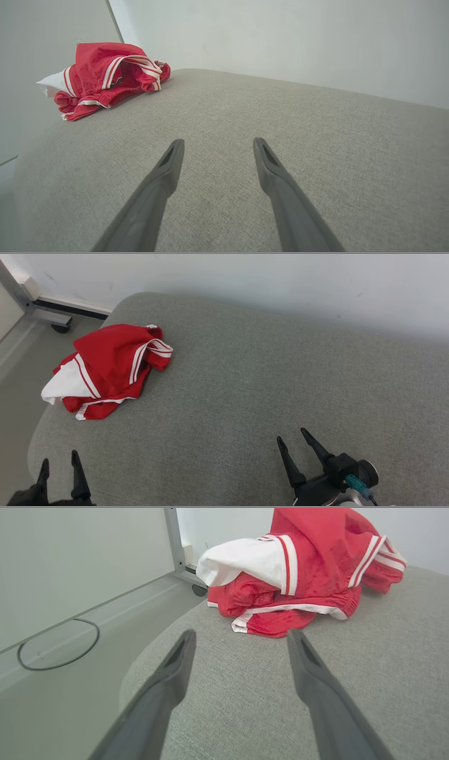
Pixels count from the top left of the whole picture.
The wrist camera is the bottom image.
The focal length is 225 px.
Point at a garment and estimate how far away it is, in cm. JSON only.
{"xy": [307, 569], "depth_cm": 23.9}
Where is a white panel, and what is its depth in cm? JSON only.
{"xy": [46, 523], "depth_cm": 55.2}
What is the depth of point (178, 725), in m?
0.198
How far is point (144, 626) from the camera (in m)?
0.842
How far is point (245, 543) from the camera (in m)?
0.248
